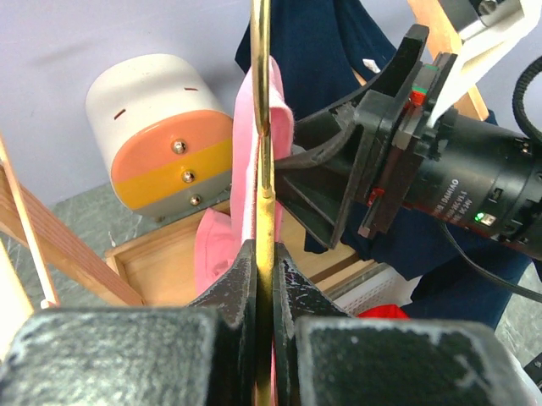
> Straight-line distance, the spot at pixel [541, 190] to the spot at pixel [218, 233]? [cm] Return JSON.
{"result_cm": 52.5}
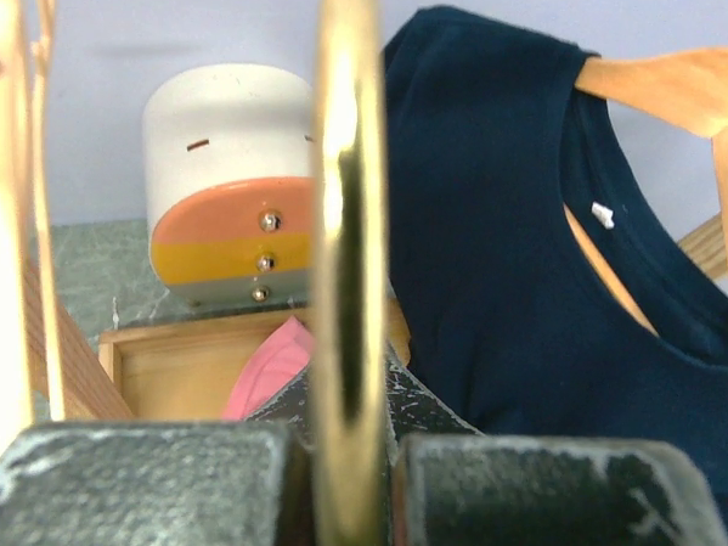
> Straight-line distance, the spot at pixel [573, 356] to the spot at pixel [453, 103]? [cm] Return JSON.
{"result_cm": 22.2}
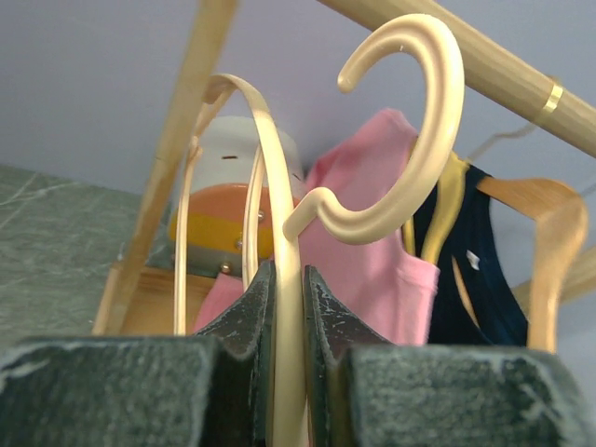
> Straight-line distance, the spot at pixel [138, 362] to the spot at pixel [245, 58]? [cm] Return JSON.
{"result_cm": 57.4}
